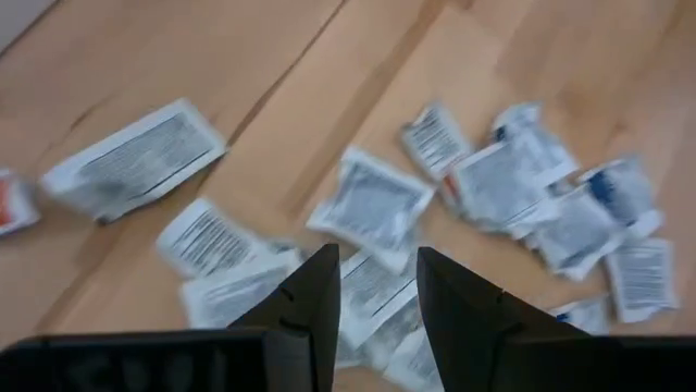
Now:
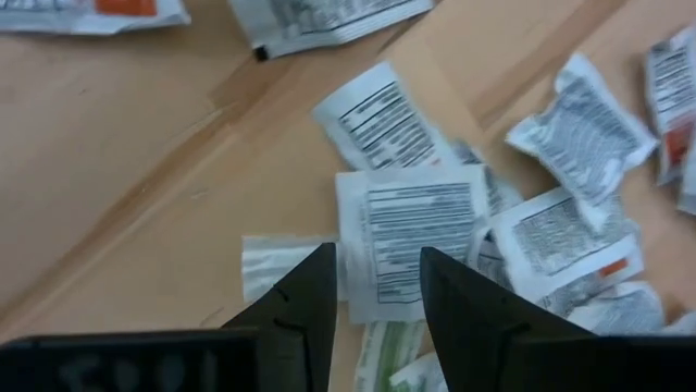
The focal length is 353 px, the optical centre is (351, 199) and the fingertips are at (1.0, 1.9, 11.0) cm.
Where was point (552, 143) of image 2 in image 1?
[346, 215]
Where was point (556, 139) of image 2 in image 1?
[349, 211]
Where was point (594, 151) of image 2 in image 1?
[385, 210]
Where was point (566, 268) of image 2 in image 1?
[383, 307]
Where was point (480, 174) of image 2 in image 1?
[293, 256]
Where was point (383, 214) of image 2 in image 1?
[223, 306]
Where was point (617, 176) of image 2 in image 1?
[406, 224]
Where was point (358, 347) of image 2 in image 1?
out of view
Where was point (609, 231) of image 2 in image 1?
[410, 267]
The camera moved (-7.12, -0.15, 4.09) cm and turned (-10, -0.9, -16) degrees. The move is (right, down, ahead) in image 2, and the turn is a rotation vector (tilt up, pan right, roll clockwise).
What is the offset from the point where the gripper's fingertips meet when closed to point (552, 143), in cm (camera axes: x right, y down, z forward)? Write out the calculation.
Match in image 1: (346, 215)
Lens distortion: small
With the camera's turn undone = (346, 215) rotated by (10, 0.9, 16) degrees = (356, 153)
Shift in x = 356 − 552 = -196 px
Pixels from centre = 356 − 351 = 5 px
Depth = (focal length × move right − pixels from centre × move ahead) / shift = (353 × (-7.12) − 5 × 4.09) / (-196) = (-2513.36 − 20.45) / (-196) = -2533.81 / (-196) = 12.9 cm
Right of the camera = (x − centre x) × depth / focal length = (552 − 351) × 12.9 / 353 = 7.3 cm
Down from the camera = (y − centre y) × depth / focal length = (143 − 199) × 12.9 / 353 = -2.0 cm
Offset = (right, down, depth) − fingertips = (7.3, -2.0, 12.9) − (1.0, 1.9, 11.0) = (6.3, -3.9, 1.9) cm
Would closing now pinch that exact spot? no
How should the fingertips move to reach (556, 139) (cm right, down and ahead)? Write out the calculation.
Match in image 1: (349, 211)
Lens distortion: small
With the camera's turn undone = (349, 211) rotated by (10, 0.9, 16) degrees = (360, 150)
Shift in x = 360 − 556 = -196 px
Pixels from centre = 360 − 351 = 9 px
Depth = (focal length × move right − pixels from centre × move ahead) / shift = (353 × (-7.12) − 9 × 4.09) / (-196) = (-2513.36 − 36.81) / (-196) = -2550.17 / (-196) = 13.0 cm
Right of the camera = (x − centre x) × depth / focal length = (556 − 351) × 13.0 / 353 = 7.5 cm
Down from the camera = (y − centre y) × depth / focal length = (139 − 199) × 13.0 / 353 = -2.2 cm
Offset = (right, down, depth) − fingertips = (7.5, -2.2, 13.0) − (1.0, 1.9, 11.0) = (6.5, -4.1, 2.0) cm
Would closing now pinch that exact spot? no
